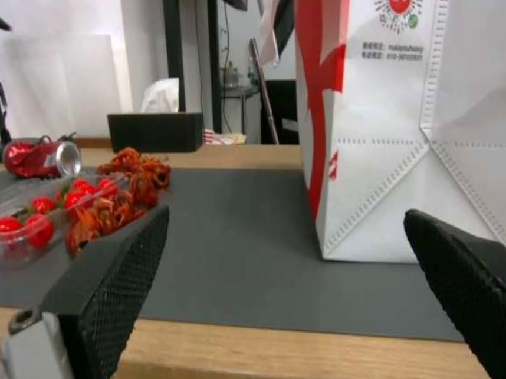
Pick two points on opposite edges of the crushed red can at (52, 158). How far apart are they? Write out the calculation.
Actual span ~ 14.2 cm
Endpoints: (3, 159), (80, 158)
Apparent span = sqrt((80 - 3)**2 + (159 - 158)**2) = 77 px
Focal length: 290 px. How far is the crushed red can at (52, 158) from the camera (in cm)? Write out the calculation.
Distance = focal length * actual span / apparent span = 290 * 14.2 / 77 = 53.5 cm
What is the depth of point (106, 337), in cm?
7.6
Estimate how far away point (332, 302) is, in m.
0.236
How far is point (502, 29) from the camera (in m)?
0.231
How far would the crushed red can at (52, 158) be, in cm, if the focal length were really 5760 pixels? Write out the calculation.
Distance = focal length * actual span / apparent span = 5760 * 14.2 / 77 = 1062.2 cm
